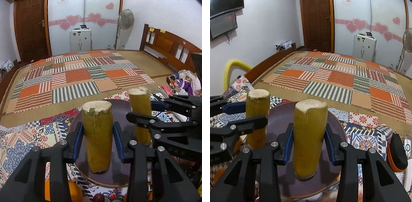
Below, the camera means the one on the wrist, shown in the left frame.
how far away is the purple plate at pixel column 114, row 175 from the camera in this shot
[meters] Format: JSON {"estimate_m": 0.126}
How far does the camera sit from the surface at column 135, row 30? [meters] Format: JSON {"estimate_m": 1.337}
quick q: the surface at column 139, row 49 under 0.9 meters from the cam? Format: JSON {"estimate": false}
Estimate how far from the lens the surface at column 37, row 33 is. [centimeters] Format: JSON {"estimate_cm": 145.8}
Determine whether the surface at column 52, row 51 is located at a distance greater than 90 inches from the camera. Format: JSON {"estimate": false}
